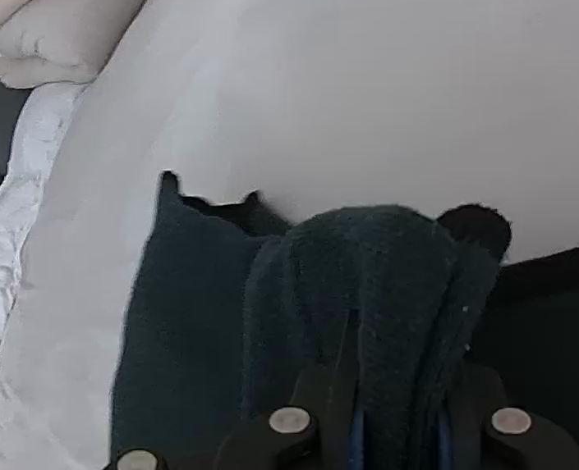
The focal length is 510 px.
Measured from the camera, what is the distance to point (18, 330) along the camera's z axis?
762mm

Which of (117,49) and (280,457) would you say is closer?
(280,457)

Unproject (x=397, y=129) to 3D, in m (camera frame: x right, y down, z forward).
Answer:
(0.050, -0.049, 0.224)

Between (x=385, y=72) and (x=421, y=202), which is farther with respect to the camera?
(x=385, y=72)

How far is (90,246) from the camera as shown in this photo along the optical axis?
53.8 cm

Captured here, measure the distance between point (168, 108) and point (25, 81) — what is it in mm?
1081

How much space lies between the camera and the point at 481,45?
0.20 metres

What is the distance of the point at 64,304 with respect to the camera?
555 millimetres

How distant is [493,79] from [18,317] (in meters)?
0.86

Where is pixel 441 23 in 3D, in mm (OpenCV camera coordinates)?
(75, -107, 227)

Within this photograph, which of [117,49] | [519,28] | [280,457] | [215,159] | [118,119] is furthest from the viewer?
[117,49]

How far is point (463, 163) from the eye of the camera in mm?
186

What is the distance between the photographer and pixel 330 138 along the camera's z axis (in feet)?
0.85

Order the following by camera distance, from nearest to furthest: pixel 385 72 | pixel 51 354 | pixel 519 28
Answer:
pixel 519 28, pixel 385 72, pixel 51 354

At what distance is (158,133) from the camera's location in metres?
0.49

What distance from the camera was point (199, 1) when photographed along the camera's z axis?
1.980 ft

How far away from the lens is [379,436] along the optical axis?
0.09 metres

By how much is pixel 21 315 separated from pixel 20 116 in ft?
2.48

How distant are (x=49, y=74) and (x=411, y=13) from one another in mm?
1213

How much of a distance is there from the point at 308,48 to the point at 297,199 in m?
0.12

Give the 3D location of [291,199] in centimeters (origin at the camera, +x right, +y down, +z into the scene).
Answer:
(0.1, -1.9, 26.7)

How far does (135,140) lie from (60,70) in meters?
0.78

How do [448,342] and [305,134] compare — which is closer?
[448,342]
